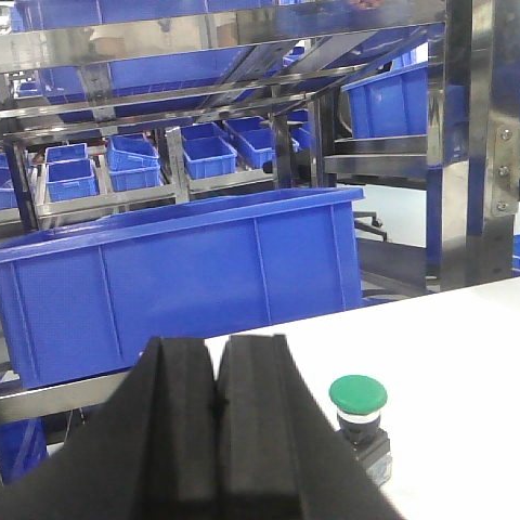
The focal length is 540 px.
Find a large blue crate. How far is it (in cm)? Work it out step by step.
Position in the image: (176, 276)
Edges: (1, 319), (356, 239)
Size in the image = sqrt((356 - 1)**2 + (319 - 239)**2) = 364 px
Real size ~ 44.2 cm
Depth = focal length * real size / size in the image = 540 * 44.2 / 364 = 65.6 cm
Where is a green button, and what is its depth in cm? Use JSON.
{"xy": [359, 416], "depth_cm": 33.4}
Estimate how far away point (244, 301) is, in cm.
67.0
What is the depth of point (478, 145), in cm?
69.7
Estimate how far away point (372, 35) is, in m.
0.70
